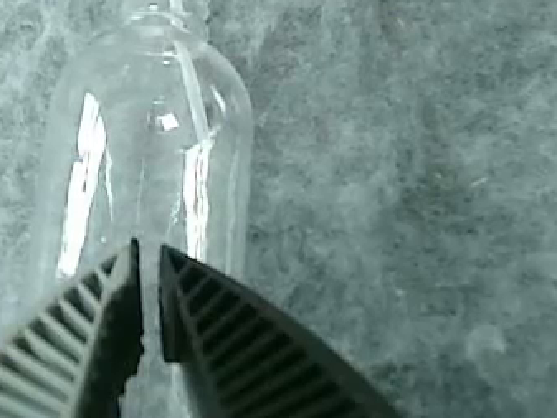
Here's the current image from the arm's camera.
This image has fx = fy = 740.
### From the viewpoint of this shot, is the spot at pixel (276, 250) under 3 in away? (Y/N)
N.

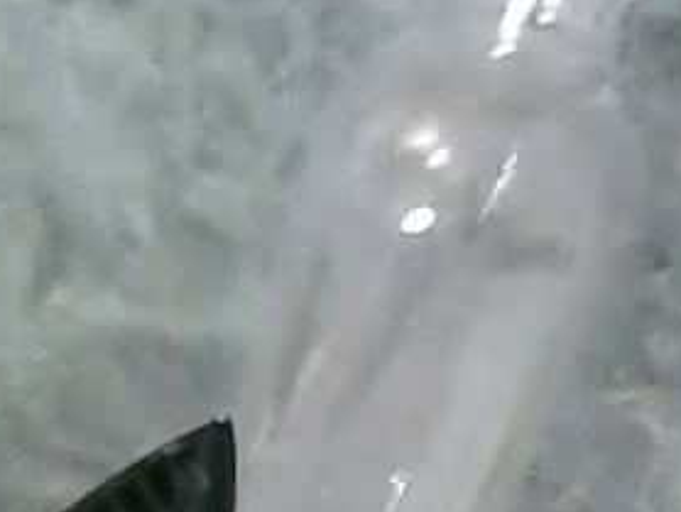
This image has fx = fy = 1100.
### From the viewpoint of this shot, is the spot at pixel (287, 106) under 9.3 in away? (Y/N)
Y.

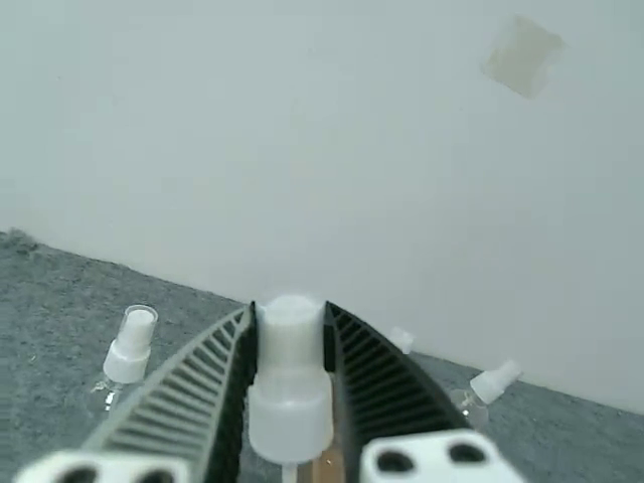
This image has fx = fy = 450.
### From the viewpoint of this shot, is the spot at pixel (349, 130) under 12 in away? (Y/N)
N.

